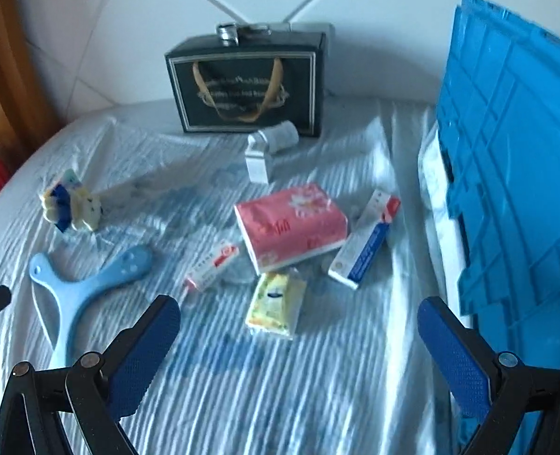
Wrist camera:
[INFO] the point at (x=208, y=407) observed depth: 9 inches
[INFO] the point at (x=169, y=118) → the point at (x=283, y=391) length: 21 inches
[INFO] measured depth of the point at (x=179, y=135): 20 inches
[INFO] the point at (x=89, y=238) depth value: 15 inches
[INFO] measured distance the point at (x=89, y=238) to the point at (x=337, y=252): 14 inches
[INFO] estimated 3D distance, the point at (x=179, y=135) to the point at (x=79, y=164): 9 inches
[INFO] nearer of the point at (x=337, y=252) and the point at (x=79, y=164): The point at (x=337, y=252)
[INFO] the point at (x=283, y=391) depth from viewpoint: 10 inches
